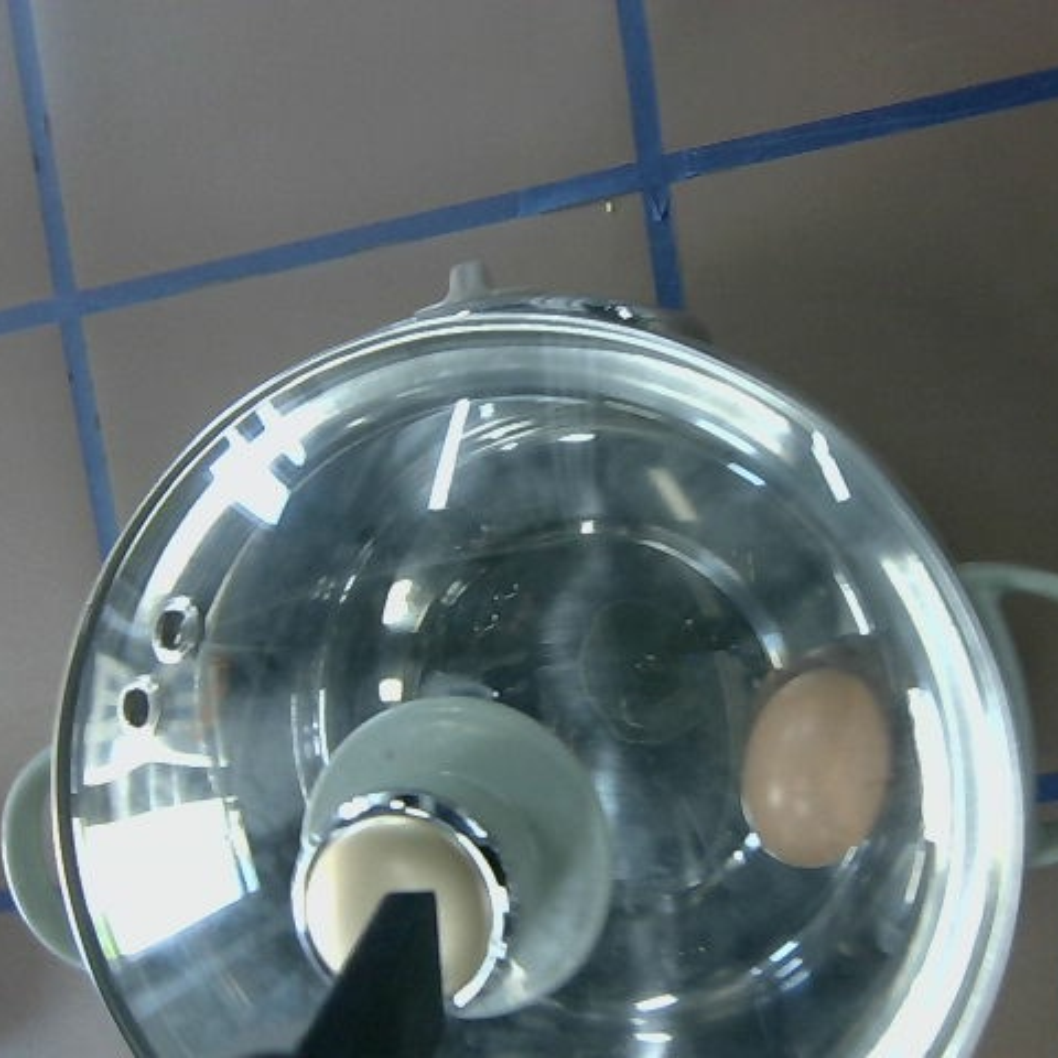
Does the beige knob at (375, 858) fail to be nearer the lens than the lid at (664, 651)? no
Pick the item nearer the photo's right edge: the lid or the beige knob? the lid
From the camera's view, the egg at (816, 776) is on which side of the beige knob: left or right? right
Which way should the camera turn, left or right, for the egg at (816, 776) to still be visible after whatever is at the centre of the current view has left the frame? right
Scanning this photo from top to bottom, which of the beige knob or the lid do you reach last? the beige knob
